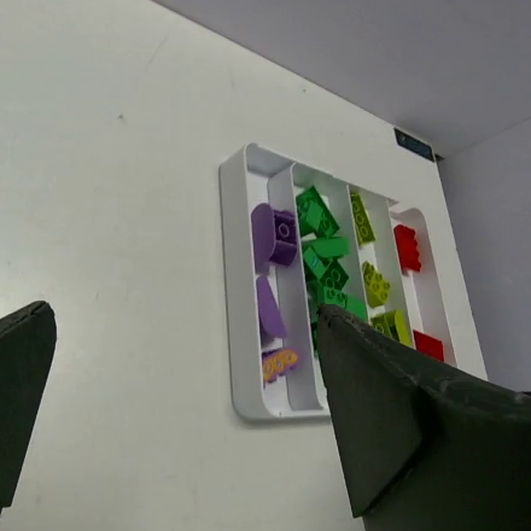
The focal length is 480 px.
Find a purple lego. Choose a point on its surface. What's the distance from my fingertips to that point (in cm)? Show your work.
Where the fingertips would meet: at (183, 313), depth ≈ 14.9 cm
Purple lego: at (275, 238), depth ≈ 47.1 cm
Forward = object depth − fingertip depth = 47.1 − 14.9 = 32.2 cm
Right of the fingertips ≈ 7.9 cm
Down from the fingertips ≈ -3.9 cm
Distance = √(forward² + right² + down²) = √(32.2² + 7.9² + (-3.9)²) = 33.4 cm
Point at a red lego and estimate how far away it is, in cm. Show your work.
Pixel: (404, 234)
Edge pixels: (403, 225), (412, 270)
Span in the image = √((412 − 403)² + (270 − 225)²) = 46 px
True span ≈ 6.3 cm
Distance = focal length × true span / span in the image = 480 × 6.3 / 46 = 65.7 cm
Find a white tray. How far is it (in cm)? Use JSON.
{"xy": [273, 184], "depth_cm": 52.8}
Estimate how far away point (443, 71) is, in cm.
65.5
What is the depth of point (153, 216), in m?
0.440
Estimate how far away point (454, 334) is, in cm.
67.5
